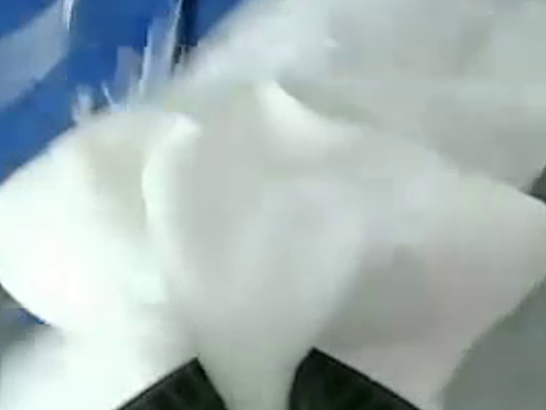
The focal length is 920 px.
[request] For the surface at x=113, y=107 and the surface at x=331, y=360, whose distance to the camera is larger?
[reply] The surface at x=113, y=107 is the farther one.
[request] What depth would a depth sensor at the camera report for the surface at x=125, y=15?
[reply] Roughly 10 in from the viewpoint.
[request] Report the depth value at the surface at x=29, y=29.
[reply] That's 10 in.
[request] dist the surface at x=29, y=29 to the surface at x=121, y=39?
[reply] I'd say 1 in.
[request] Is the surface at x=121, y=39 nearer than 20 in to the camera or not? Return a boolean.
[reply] true
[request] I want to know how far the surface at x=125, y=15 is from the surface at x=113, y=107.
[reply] I'd say 1 in.
